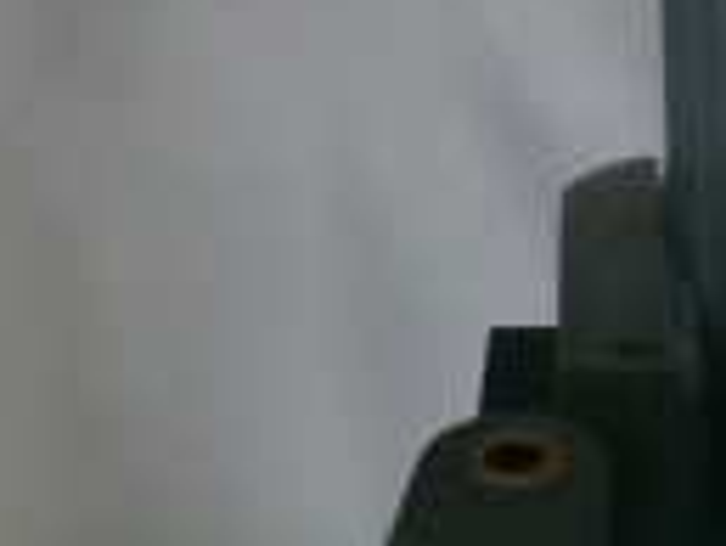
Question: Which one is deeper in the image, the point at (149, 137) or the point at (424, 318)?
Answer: point at (149, 137)

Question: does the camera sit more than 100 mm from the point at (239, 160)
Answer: yes

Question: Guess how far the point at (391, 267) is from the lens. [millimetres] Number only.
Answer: 243

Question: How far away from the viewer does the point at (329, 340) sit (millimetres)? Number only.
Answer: 234

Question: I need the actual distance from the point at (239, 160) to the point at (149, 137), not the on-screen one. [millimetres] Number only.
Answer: 24

